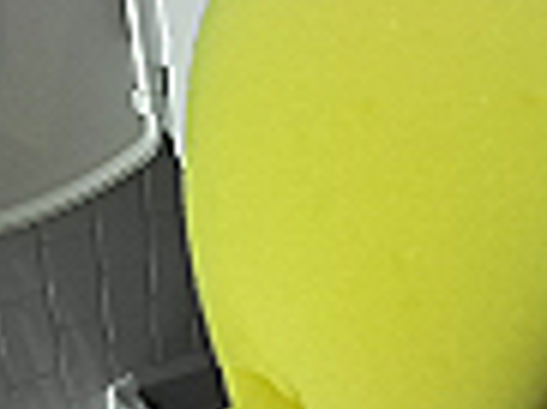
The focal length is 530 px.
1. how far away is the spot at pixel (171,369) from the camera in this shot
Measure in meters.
1.002 meters
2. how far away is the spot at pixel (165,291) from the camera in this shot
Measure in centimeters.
93.0 centimeters
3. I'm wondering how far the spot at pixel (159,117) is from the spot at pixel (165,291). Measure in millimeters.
548 millimeters
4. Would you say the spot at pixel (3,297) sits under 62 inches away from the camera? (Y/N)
Y
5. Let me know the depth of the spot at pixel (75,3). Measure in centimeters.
40.1 centimeters
